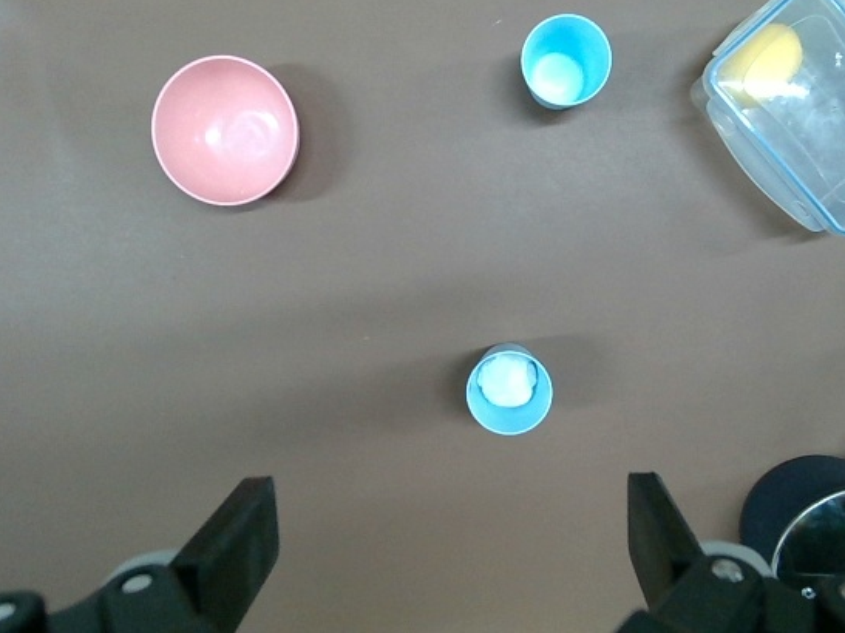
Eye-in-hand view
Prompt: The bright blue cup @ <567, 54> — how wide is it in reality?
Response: 81 millimetres

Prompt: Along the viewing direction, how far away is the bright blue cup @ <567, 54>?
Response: 568 millimetres

